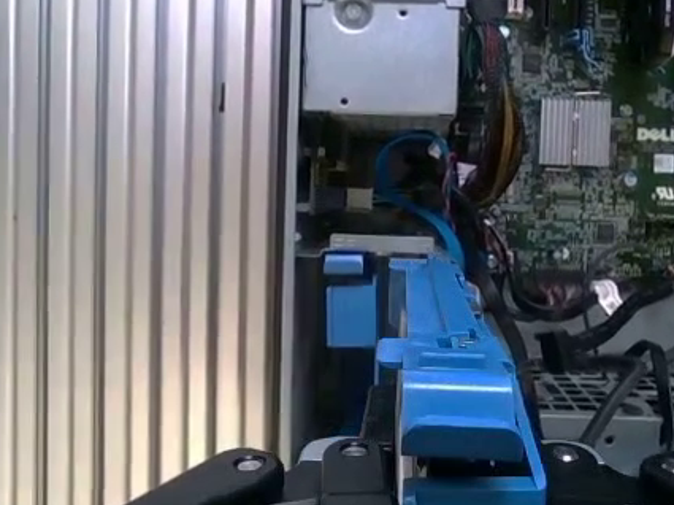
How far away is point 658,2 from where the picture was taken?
305 mm

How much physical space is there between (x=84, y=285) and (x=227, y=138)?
0.139 m

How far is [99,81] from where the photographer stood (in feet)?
1.409

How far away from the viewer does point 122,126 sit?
1.410 ft

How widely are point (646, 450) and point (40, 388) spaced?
15.41 inches

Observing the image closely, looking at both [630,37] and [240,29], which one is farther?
[240,29]

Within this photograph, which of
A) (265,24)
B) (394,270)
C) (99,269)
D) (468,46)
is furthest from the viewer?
(99,269)

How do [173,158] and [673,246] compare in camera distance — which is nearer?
[673,246]

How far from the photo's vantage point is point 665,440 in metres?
0.311

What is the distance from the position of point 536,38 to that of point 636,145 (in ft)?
0.302

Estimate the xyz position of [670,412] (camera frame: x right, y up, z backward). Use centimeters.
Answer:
(17.0, -8.2, -31.1)

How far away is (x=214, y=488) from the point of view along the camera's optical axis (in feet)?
0.338

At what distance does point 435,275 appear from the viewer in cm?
21.4

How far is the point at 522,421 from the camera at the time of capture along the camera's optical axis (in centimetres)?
10.6

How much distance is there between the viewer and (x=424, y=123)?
271 mm

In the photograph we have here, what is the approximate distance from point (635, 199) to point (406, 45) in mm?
215

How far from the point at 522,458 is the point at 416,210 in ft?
0.728

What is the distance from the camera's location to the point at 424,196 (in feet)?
1.073

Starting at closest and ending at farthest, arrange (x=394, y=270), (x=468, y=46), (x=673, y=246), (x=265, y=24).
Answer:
(x=394, y=270) → (x=468, y=46) → (x=673, y=246) → (x=265, y=24)

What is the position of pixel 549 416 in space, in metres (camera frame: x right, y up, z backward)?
(0.110, -0.085, -0.321)

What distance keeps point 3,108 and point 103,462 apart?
0.827ft

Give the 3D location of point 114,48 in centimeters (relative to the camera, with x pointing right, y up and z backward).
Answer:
(-14.8, 13.7, -42.5)

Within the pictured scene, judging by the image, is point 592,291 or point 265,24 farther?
point 265,24
